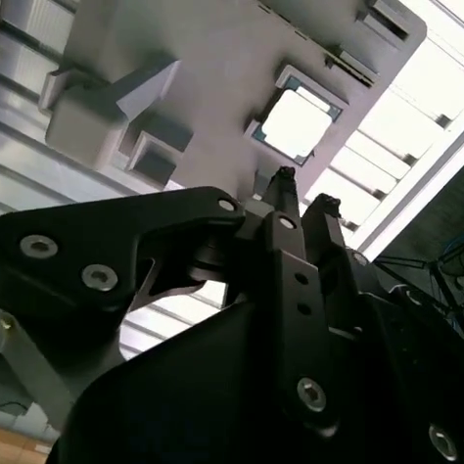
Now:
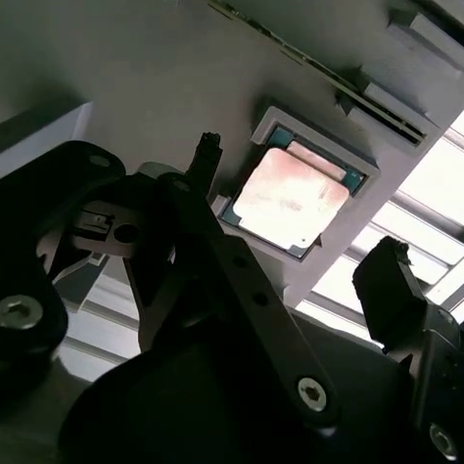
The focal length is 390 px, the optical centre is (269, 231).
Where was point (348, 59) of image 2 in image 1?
[333, 39]
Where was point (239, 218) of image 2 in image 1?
[265, 135]
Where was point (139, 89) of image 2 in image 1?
[210, 52]
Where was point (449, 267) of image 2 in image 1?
[397, 181]
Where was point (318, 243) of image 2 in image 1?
[313, 154]
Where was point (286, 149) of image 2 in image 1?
[295, 91]
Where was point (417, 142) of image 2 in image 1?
[369, 86]
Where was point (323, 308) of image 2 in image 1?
hidden
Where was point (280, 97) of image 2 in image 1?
[293, 59]
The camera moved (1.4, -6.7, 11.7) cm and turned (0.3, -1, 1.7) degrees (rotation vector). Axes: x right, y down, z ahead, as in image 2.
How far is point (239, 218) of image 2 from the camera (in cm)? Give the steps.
In image 1: (265, 135)
Lens distortion: small
Without the rotation = (265, 135) rotated by (-0.3, 1, -1.7) degrees = (269, 137)
Shift in y = 137 - 218 = -81 px
Pixels from centre = 137 - 231 = -94 px
Depth = (focal length × move down - pixels from centre × move ahead) / shift = (390 × (-6.7) - (-94) × 11.7) / (-81) = (-2613 - (-1099.8)) / (-81) = -1513.2 / (-81) = 18.7 cm
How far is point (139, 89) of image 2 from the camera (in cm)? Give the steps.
In image 1: (210, 52)
Lens distortion: small
Without the rotation = (210, 52) rotated by (-0.3, 1, -1.7) degrees = (212, 57)
Shift in x = 212 - 139 = 73 px
Pixels from centre = 212 - 269 = -57 px
Depth = (focal length × move right - pixels from centre × move ahead) / shift = (390 × 1.4 - (-57) × 11.7) / 73 = (546 - (-666.9)) / 73 = 1212.9 / 73 = 16.6 cm
